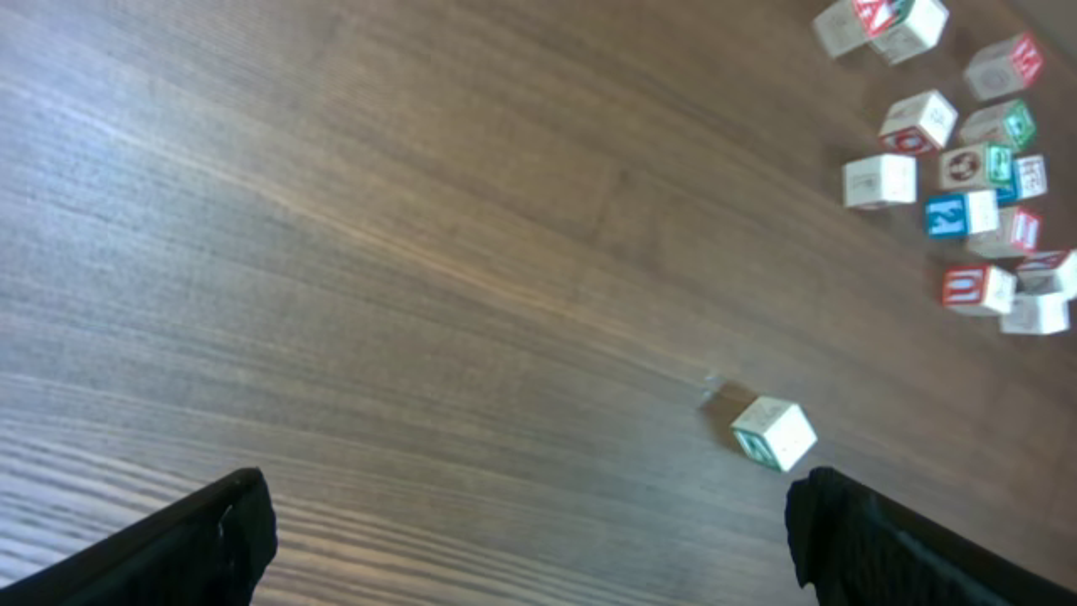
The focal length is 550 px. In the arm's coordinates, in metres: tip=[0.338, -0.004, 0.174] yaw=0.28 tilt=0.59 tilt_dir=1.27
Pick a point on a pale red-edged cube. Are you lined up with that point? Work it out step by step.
Pale red-edged cube: at (978, 285)
Spot straight below the gripper: (405, 382)
Offset right in the picture ≈ 0.399 m
Offset up in the picture ≈ 0.059 m
Picture right, in the arm's axes = (cos(yaw), sin(yaw)) = (cos(0.28), sin(0.28)) = (0.961, 0.276)
Picture up, in the arm's axes = (-sin(yaw), cos(yaw)) = (-0.276, 0.961)
Move = offset right * picture right + offset up * picture up = 0.399 * (0.961, 0.276) + 0.059 * (-0.276, 0.961) = (0.367, 0.167) m
Goal = tip + move = (0.338, -0.004) + (0.367, 0.167) = (0.705, 0.163) m
Length of the move = sqrt(0.367^2 + 0.167^2) = 0.403 m
Lined up (within 0.02 m)? 0.403 >= 0.02, so no
